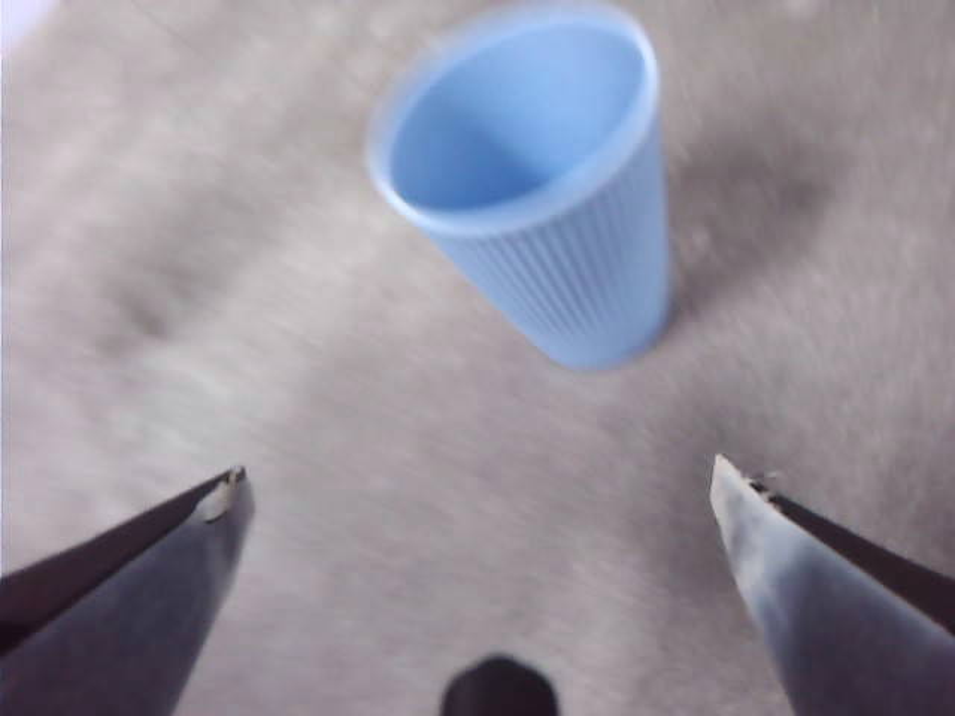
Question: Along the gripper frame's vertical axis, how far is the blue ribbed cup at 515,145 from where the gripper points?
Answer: The gripper's vertical error to the blue ribbed cup at 515,145, expressed in its own frame, is 5.6 cm up.

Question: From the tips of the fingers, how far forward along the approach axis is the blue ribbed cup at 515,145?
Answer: To be level with the blue ribbed cup at 515,145, the gripper must still advance 13.4 cm.

